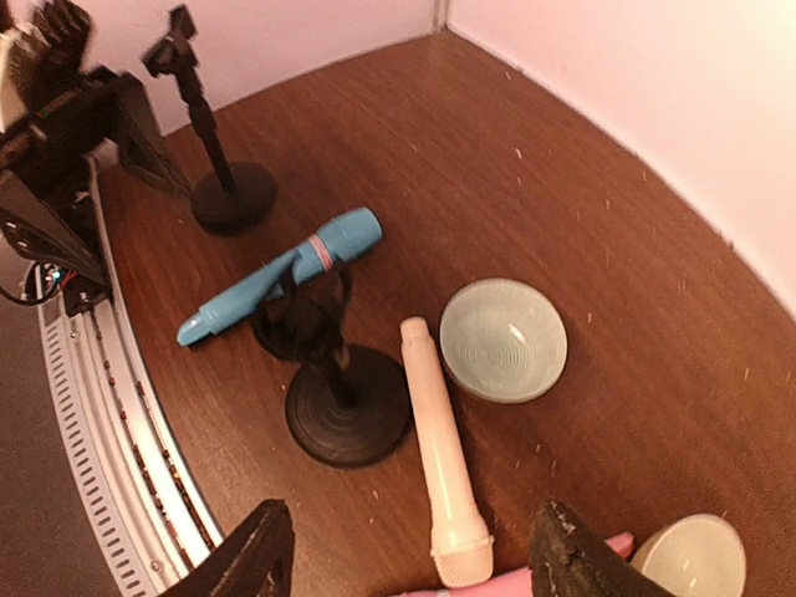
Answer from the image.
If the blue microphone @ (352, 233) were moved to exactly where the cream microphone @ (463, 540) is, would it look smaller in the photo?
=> no
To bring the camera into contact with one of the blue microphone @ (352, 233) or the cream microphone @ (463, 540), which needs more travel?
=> the blue microphone
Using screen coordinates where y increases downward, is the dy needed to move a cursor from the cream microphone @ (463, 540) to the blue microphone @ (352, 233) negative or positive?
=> negative
